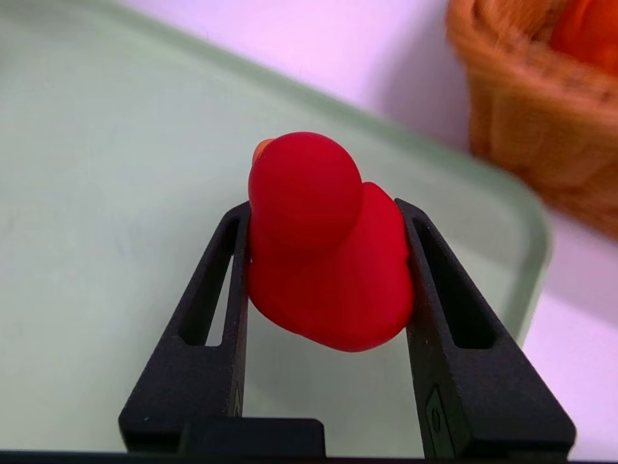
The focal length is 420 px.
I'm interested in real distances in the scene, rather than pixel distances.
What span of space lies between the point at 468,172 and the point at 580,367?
0.100 metres

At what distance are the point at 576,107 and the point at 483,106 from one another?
46 millimetres

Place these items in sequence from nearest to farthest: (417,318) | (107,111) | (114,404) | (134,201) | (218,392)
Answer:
(218,392), (417,318), (114,404), (134,201), (107,111)

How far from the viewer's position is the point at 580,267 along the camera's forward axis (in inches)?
8.09

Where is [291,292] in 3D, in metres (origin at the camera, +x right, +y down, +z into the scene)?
(-0.004, 0.014, 0.094)

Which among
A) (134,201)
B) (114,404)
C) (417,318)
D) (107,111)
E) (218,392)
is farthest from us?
(107,111)

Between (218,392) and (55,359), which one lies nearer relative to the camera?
(218,392)

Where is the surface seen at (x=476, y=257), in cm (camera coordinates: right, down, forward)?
(7.7, 1.2, 19.9)

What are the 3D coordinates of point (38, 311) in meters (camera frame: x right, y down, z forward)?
(-0.116, 0.034, 0.171)

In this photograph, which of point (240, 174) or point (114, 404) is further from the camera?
point (240, 174)

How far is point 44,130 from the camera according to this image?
0.216 m

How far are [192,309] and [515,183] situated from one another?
7.00 inches

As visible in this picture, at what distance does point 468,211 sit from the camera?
0.210m

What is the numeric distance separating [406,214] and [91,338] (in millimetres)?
138

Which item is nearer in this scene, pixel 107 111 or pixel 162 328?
pixel 162 328

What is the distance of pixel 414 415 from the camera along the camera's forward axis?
164mm

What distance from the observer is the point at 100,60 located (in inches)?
9.54

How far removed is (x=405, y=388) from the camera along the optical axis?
169 mm

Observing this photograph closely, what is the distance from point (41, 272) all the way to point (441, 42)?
0.265m

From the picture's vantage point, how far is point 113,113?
0.225 metres

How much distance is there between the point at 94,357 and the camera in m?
0.164

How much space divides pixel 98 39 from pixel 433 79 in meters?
0.207

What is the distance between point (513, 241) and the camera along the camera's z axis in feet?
0.670
